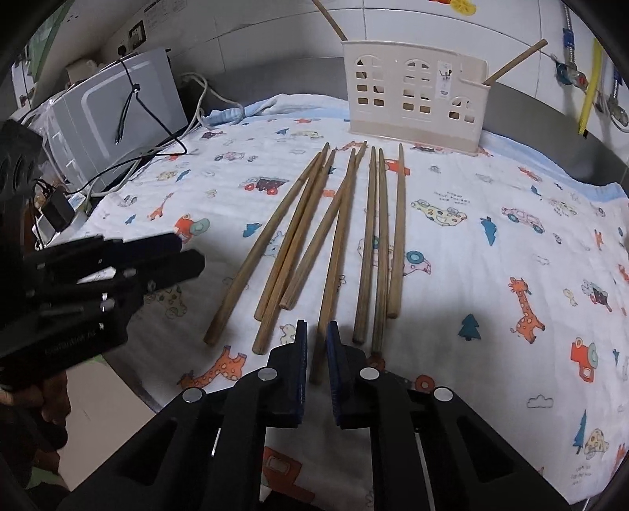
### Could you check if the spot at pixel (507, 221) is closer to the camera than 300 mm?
yes

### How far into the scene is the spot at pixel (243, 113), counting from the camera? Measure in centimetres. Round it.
The camera is 41 cm from the spot at pixel (243, 113).

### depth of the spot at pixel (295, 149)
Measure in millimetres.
Close to 282 mm.

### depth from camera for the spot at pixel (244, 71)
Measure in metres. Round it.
0.38 m from the camera.

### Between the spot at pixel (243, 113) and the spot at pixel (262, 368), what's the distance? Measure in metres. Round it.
roughly 0.51 m

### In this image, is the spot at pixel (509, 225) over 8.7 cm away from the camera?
yes

